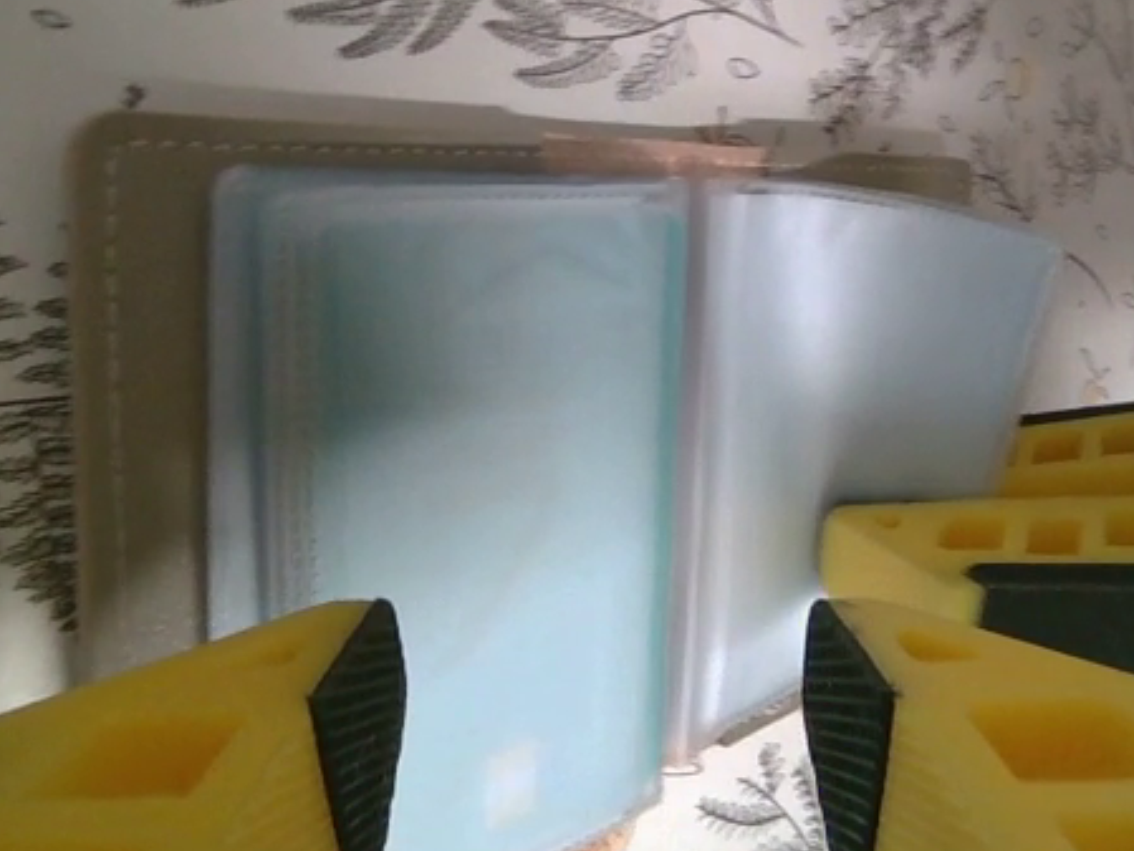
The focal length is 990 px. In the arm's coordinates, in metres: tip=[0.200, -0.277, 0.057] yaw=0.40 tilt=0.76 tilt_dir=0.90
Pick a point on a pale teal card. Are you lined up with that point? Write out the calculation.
Pale teal card: at (488, 435)
Going straight down, the gripper lands at: (400, 531)
Offset right in the image ≈ 0.013 m
Offset up in the image ≈ 0.011 m
Image right, in the arm's axes = (cos(yaw), sin(yaw)) = (cos(0.40), sin(0.40)) = (0.921, 0.389)
Image up, in the arm's axes = (-sin(yaw), cos(yaw)) = (-0.389, 0.921)
Move = offset right * image right + offset up * image up = 0.013 * (0.921, 0.389) + 0.011 * (-0.389, 0.921) = (0.008, 0.015) m
Target = tip + move = (0.200, -0.277) + (0.008, 0.015) = (0.208, -0.262) m
Distance to move = sqrt(0.008^2 + 0.015^2) = 0.017 m
Lined up (within 0.02 m)? 0.017 < 0.02, so yes
